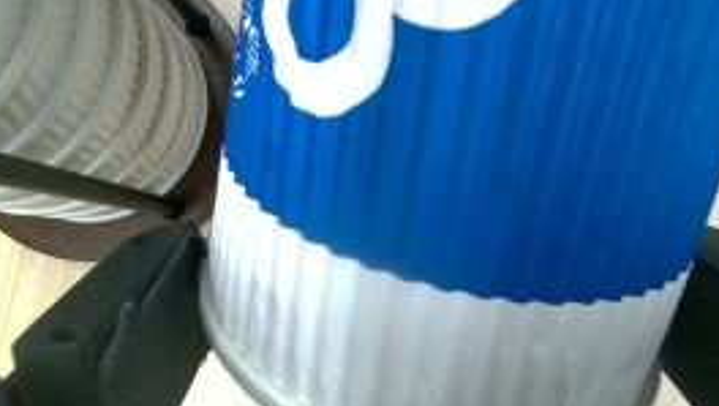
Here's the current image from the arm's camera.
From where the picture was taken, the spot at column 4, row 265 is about 215 mm away.
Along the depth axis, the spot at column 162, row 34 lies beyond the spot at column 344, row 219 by 116 mm.
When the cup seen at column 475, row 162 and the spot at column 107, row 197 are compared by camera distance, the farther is the spot at column 107, row 197.
